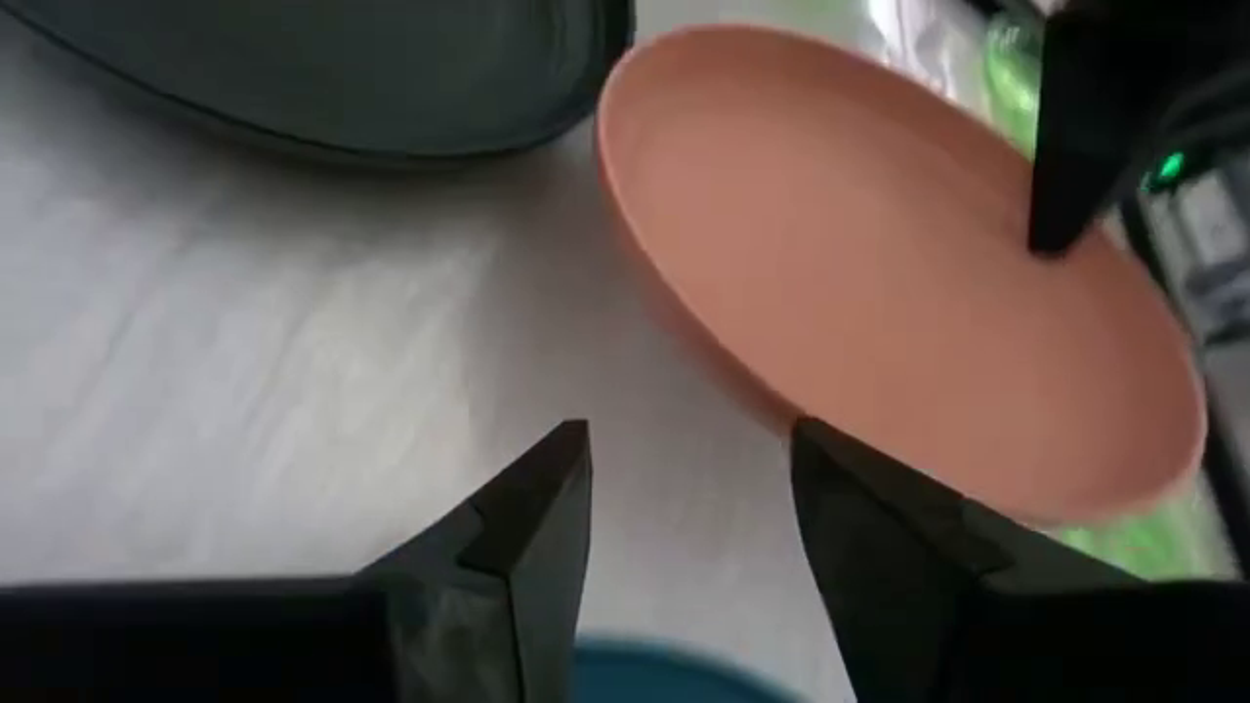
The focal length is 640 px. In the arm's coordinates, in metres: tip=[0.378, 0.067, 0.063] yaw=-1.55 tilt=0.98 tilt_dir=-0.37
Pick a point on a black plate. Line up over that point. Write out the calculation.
Black plate: at (387, 81)
Going straight down, the gripper lands at: (538, 540)
Offset right in the image ≈ -0.063 m
Offset up in the image ≈ 0.125 m
Image right, in the arm's axes = (cos(yaw), sin(yaw)) = (cos(-1.55), sin(-1.55)) = (0.021, -1.000)
Image up, in the arm's axes = (-sin(yaw), cos(yaw)) = (1.000, 0.021)
Move = offset right × image right + offset up × image up = -0.063 × (0.021, -1.000) + 0.125 × (1.000, 0.021) = (0.124, 0.066) m
New position = tip + move = (0.378, 0.067) + (0.124, 0.066) = (0.502, 0.133) m
Length of the move = √(0.124² + 0.066²) = 0.140 m
Lined up to begin with (within 0.02 m)? 0.140 ≥ 0.02, so no
